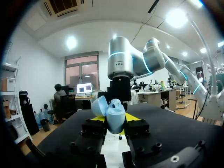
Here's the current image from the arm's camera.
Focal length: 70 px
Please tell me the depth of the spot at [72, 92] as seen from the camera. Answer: ~250.1 centimetres.
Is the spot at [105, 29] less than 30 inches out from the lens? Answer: No.
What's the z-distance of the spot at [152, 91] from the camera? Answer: ~166.7 centimetres.
